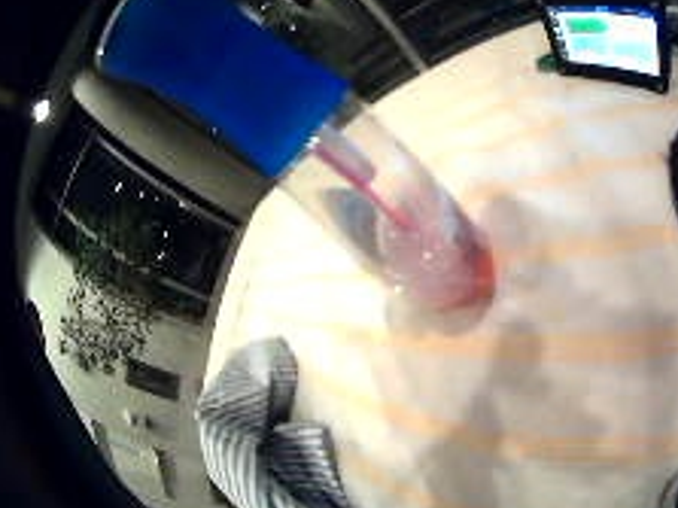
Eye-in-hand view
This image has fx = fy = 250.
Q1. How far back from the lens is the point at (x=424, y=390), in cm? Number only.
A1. 15.9

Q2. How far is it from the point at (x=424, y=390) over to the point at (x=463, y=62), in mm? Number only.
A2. 473

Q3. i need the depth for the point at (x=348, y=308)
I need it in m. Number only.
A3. 0.253

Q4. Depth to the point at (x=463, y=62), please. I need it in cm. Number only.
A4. 29.9

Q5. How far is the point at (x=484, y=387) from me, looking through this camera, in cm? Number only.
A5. 12.8

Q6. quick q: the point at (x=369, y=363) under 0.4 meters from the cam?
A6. Yes.

